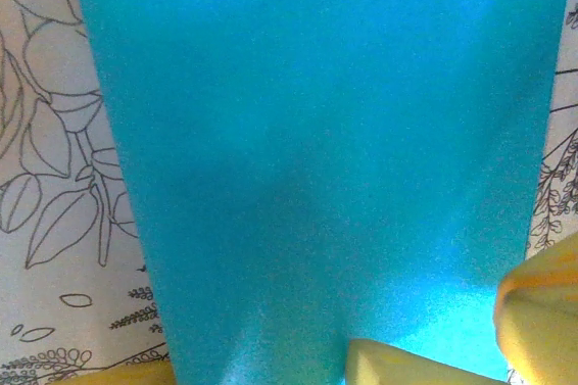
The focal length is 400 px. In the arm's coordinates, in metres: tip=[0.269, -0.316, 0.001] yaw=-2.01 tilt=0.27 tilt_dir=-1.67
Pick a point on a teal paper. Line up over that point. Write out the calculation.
Teal paper: pixel (329, 133)
Where the gripper would land: (262, 361)
Error right in the image ≈ 0.012 m
Error up in the image ≈ 0.053 m
Image right, in the arm's axes = (cos(yaw), sin(yaw)) = (cos(-2.01), sin(-2.01)) = (-0.425, -0.905)
Image up, in the arm's axes = (-sin(yaw), cos(yaw)) = (0.905, -0.425)
Move = error right · image right + error up · image up = 0.012 · (-0.425, -0.905) + 0.053 · (0.905, -0.425) = (0.043, -0.033) m
Target = tip + move = (0.269, -0.316) + (0.043, -0.033) = (0.312, -0.349) m
Distance to move = √(0.043² + (-0.033)²) = 0.054 m
Lined up already (within 0.02 m)? 0.054 ≥ 0.02, so no
